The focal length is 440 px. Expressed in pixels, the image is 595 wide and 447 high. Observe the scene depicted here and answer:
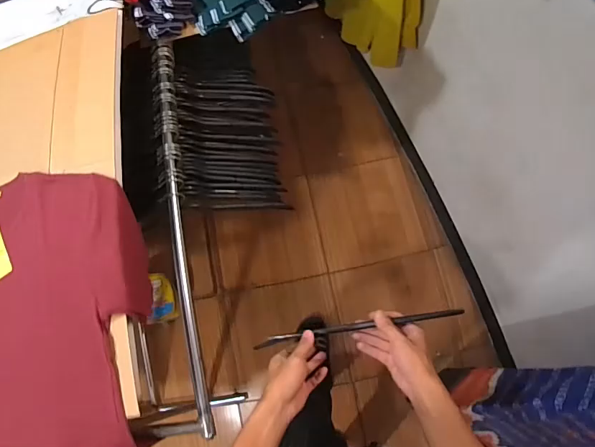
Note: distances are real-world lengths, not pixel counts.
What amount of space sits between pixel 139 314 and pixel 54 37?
1.929 feet

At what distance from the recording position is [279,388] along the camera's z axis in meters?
0.543

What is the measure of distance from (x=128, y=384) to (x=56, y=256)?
0.211 metres

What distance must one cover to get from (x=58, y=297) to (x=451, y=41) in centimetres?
124.7

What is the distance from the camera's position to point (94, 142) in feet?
2.118

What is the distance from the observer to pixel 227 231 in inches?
63.67

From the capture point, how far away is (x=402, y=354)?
59.1 centimetres

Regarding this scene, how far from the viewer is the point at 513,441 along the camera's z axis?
1111 millimetres

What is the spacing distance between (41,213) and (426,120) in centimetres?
127.3

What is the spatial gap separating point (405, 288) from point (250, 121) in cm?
85.3

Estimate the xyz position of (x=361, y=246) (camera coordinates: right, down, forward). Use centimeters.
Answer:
(23.0, 8.5, 158.5)

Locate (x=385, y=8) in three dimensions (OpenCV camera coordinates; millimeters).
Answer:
(273, -643, 1204)

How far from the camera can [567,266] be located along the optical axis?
109.0 cm

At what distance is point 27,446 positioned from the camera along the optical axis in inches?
19.56

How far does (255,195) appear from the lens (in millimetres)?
923

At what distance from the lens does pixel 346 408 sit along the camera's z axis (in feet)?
4.552

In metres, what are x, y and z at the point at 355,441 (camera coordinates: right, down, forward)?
(0.198, 0.727, 1.336)

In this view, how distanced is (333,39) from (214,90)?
107.5cm
